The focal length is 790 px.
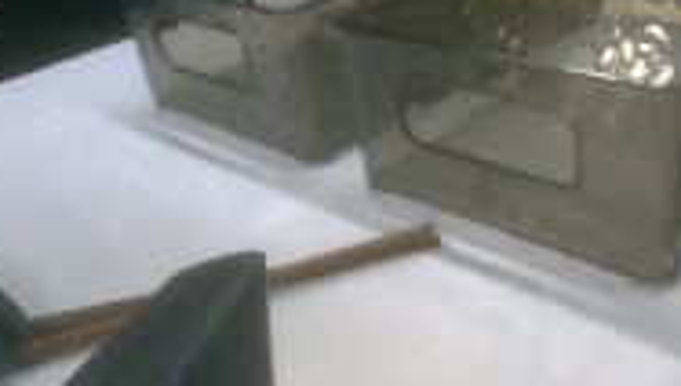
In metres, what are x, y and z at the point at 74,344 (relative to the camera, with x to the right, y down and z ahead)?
(-0.093, 0.055, 0.295)

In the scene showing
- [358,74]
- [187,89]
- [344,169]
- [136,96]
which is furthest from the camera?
[136,96]

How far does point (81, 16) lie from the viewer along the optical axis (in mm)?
678

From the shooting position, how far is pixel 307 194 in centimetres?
37.1

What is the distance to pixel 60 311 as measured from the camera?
31.5 cm

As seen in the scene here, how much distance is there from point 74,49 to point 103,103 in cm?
19.7

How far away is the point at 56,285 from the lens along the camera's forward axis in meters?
0.336

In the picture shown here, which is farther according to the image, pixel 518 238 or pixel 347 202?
pixel 347 202

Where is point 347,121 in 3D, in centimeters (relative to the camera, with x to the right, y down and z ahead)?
(0.5, -3.4, 39.1)

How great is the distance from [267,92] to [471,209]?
0.125 m

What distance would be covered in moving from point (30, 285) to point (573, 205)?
219 mm

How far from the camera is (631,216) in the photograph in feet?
0.848

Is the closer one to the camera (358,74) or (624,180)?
(624,180)

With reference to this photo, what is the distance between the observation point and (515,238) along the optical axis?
0.307 metres

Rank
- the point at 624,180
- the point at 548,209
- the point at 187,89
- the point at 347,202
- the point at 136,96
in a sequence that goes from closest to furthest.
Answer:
the point at 624,180
the point at 548,209
the point at 347,202
the point at 187,89
the point at 136,96

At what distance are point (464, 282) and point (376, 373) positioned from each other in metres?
0.055

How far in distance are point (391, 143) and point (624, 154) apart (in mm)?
112

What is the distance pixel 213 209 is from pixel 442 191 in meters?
0.108

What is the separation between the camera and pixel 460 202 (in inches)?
12.65

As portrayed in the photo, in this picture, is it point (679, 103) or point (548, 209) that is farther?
point (548, 209)

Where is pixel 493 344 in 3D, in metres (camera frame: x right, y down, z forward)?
(0.052, 0.051, 0.259)

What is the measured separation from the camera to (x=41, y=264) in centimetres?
35.3

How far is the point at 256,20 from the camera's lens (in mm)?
368
